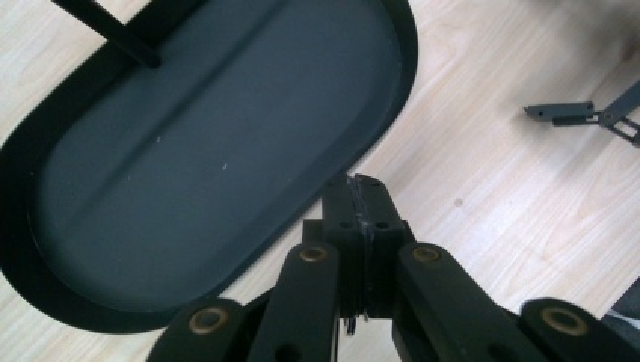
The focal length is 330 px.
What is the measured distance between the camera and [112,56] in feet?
0.662

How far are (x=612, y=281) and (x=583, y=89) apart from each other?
6.11 inches

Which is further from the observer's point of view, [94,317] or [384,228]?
[94,317]

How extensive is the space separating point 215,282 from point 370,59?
0.634 ft

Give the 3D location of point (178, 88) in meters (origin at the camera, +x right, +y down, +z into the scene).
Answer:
(-0.096, -0.064, 0.222)

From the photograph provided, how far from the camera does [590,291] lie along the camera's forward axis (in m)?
0.260

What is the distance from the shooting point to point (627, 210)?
0.261 metres

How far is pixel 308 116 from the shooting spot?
23.2cm

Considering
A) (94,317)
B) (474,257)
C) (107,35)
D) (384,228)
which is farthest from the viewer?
(474,257)

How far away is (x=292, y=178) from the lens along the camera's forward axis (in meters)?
0.232

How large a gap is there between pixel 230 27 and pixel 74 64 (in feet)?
0.343

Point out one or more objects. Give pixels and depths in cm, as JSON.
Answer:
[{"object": "tray", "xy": [187, 151], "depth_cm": 22.4}]

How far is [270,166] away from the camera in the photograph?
23.0 centimetres

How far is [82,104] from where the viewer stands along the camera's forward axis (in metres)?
0.213

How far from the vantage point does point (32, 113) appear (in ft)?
0.617

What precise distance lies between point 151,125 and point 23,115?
0.263 feet

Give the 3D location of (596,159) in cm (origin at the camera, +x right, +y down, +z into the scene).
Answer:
(21.9, -1.8, 25.7)

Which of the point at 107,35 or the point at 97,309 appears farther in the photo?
the point at 97,309
